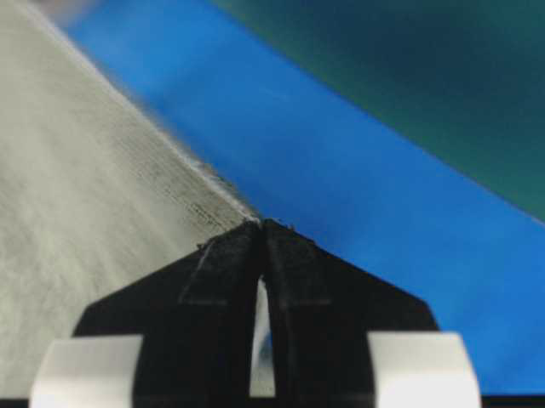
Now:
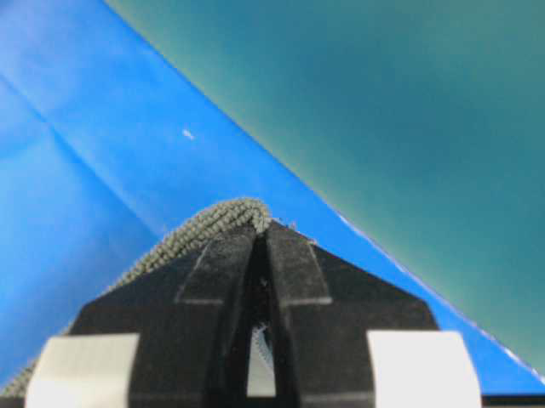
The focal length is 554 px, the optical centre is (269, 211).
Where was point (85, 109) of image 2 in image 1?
[147, 64]
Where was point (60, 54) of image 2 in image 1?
[119, 21]
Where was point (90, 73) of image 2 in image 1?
[147, 32]
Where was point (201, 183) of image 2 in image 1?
[250, 110]
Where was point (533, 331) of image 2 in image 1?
out of view
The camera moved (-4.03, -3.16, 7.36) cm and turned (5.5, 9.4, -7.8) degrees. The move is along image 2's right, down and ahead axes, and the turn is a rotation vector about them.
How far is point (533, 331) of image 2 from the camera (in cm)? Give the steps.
Same point in image 1: out of view, so can't triangulate
Depth ≈ 38.3 cm
